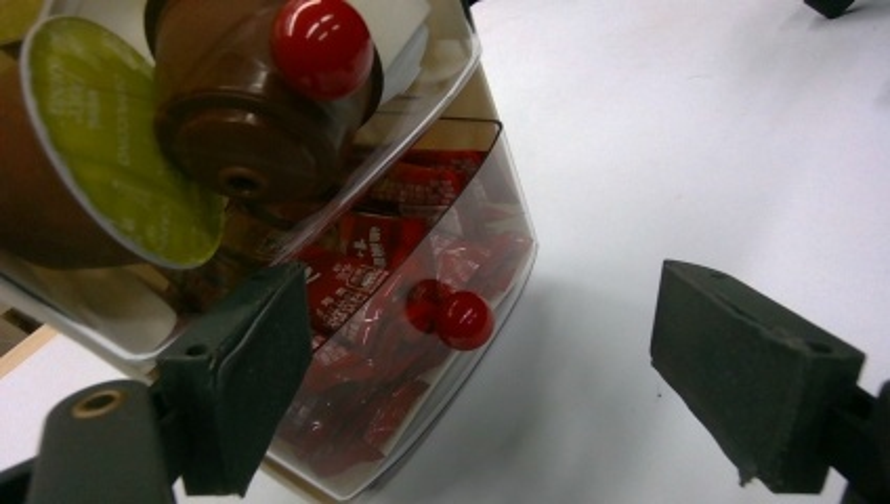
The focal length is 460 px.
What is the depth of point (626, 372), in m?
0.16
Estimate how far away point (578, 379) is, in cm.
16.7
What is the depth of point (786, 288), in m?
0.16
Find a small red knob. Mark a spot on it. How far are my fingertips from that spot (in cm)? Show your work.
Where the fingertips would meet: at (483, 282), depth: about 11.4 cm
Small red knob: at (322, 45), depth: about 7.5 cm
Forward = object depth - fingertip depth = 7.5 - 11.4 = -3.9 cm
Right of the fingertips: about -3.0 cm
Down from the fingertips: about -4.2 cm
Total distance = sqrt(forward^2 + right^2 + down^2) = sqrt((-3.9)^2 + (-3.0)^2 + (-4.2)^2) = 6.5 cm
